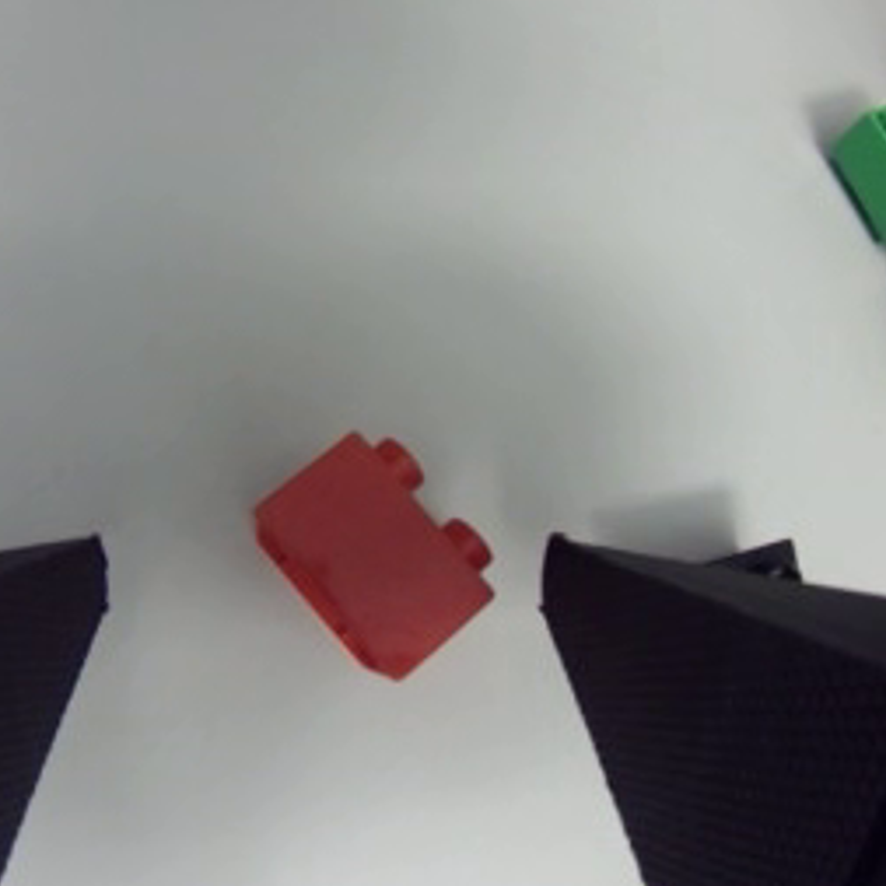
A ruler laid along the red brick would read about 3.1 centimetres.
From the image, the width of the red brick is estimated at 2.1 centimetres.
